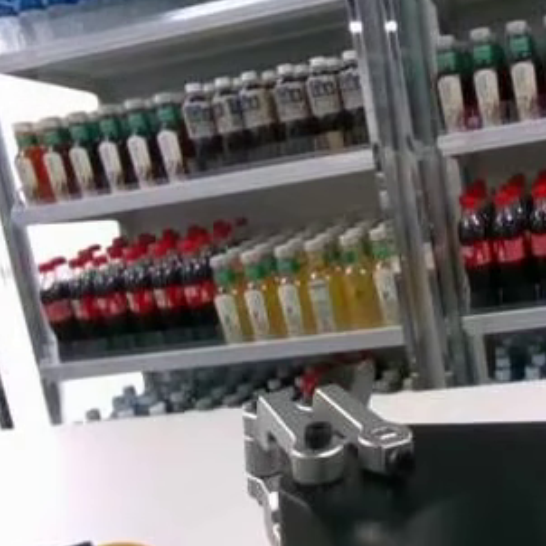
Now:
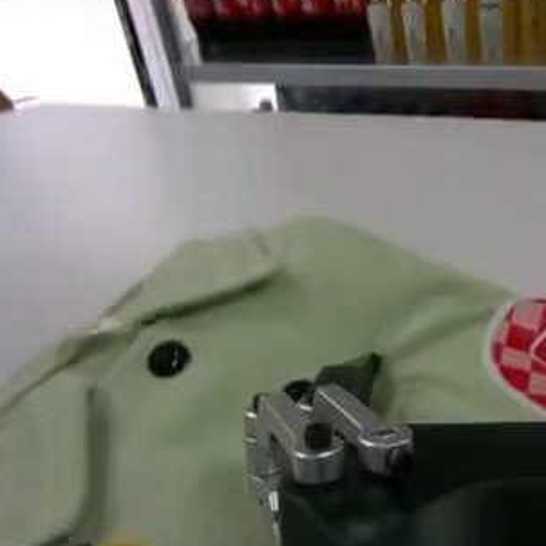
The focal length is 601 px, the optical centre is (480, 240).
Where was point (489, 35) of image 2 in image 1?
[320, 309]
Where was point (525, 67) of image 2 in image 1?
[354, 331]
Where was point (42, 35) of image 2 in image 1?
out of view
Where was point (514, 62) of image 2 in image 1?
[345, 328]
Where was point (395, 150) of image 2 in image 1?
[190, 445]
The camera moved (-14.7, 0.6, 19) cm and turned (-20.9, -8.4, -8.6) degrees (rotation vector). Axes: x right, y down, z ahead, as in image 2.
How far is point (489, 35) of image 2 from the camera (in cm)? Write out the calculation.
Same point in image 1: (320, 309)
Lens distortion: small
Corrected for the turn = (320, 309) rotated by (20.9, 8.4, 8.6) degrees = (417, 69)
Disparity in x = 417 - 489 = -72 px
Pixels from centre = 417 - 480 = -63 px
Depth = (focal length · move right - pixels from centre · move ahead) / disparity = (601 · (-14.7) - (-63) · 19) / (-72) = (-8834.7 - (-1197)) / (-72) = -7637.7 / (-72) = 106.1 cm
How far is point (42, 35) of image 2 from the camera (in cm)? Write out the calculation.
Same point in image 1: out of view, so can't triangulate
Estimated depth ≈ 228.9 cm
